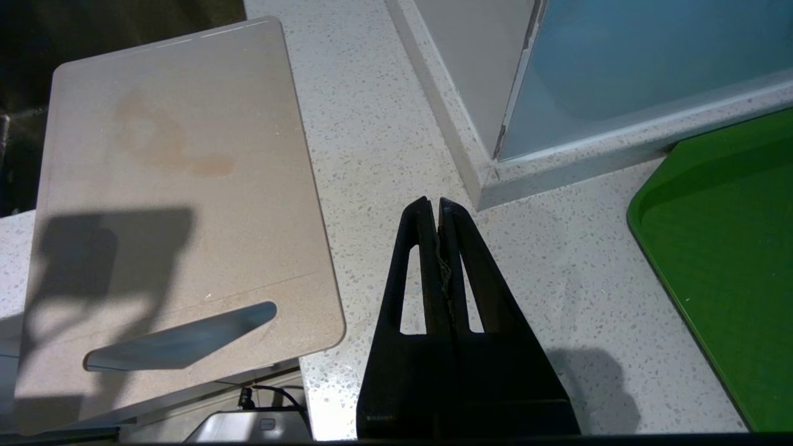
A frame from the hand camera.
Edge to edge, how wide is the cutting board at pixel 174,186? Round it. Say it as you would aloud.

twenty-seven centimetres

